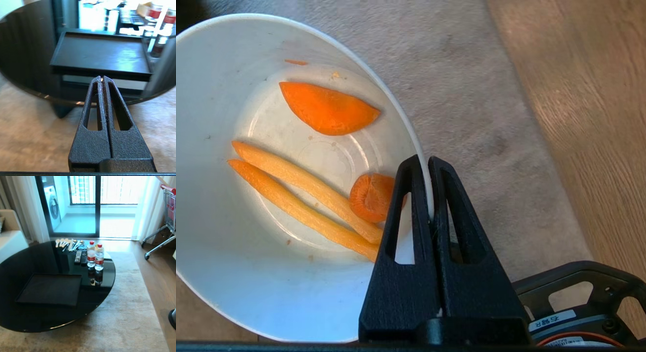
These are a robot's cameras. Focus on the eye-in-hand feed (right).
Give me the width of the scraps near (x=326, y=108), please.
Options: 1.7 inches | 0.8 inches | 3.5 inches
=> 0.8 inches
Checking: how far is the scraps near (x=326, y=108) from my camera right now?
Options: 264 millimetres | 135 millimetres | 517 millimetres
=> 135 millimetres
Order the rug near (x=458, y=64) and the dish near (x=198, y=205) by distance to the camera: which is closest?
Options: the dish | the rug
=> the dish
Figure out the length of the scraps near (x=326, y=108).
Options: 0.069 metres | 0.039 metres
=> 0.039 metres
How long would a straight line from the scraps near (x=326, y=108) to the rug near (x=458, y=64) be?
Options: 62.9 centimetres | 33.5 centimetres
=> 62.9 centimetres
